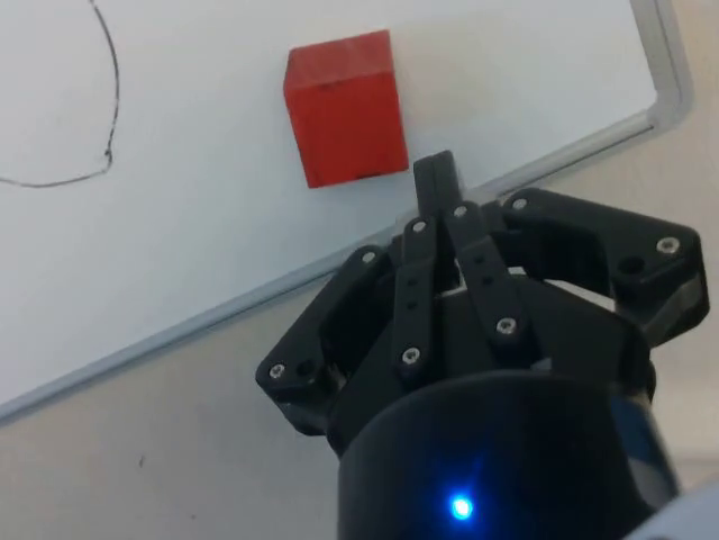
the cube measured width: 49 mm.
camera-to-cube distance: 301 mm.
